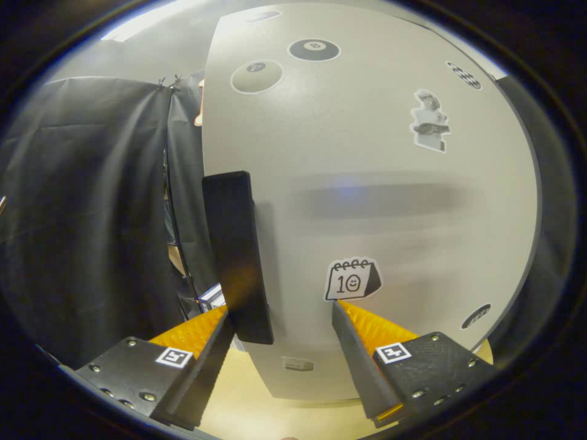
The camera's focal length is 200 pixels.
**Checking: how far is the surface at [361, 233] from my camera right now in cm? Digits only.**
12.5

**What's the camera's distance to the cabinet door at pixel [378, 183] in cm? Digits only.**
11.7

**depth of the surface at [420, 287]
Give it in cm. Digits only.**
12.3

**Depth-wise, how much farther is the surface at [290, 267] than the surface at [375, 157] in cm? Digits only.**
2.2

